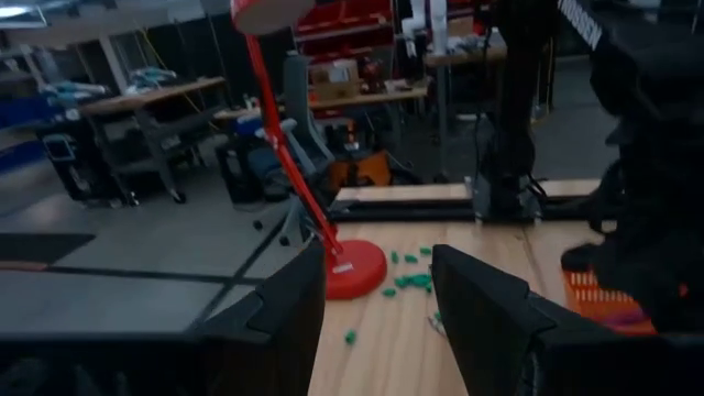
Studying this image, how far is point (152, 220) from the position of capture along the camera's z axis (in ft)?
10.489

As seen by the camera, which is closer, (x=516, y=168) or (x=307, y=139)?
(x=516, y=168)

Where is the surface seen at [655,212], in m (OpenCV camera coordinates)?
(0.249, 0.010, 0.292)

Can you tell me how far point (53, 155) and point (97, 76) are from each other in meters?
1.687

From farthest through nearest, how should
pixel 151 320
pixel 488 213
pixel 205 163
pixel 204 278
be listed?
pixel 205 163
pixel 204 278
pixel 151 320
pixel 488 213

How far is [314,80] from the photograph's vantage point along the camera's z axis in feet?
9.182

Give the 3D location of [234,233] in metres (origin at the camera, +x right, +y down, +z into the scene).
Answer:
(-0.912, 0.248, 2.714)

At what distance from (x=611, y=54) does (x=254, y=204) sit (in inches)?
120.65

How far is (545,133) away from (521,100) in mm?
3537

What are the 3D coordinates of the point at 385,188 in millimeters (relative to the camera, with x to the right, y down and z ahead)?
(80, -33, 921)

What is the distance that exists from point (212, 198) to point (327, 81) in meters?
1.644

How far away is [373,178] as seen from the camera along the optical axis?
265.1 centimetres

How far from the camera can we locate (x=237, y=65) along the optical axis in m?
4.005

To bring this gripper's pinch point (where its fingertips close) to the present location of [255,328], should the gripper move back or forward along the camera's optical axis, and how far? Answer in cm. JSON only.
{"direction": "back", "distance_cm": 5.2}

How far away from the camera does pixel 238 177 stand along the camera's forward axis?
3.143 m

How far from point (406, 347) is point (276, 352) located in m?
0.455

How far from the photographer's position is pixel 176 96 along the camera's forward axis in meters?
3.571

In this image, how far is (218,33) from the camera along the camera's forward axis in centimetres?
411.6

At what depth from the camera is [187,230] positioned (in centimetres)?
291.4

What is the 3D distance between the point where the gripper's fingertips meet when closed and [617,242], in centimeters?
28.5

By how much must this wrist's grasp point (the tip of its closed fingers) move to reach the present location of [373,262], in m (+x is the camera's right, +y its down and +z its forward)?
(0.022, 0.085, 0.500)

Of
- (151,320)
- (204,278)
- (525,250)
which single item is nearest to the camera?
(525,250)

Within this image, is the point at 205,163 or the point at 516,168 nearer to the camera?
the point at 516,168

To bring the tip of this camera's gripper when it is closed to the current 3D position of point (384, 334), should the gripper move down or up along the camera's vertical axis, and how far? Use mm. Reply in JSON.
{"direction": "down", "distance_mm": 167}

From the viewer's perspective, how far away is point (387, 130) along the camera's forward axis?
10.982 ft

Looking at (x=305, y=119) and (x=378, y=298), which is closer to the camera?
(x=378, y=298)

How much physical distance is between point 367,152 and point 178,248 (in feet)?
5.196
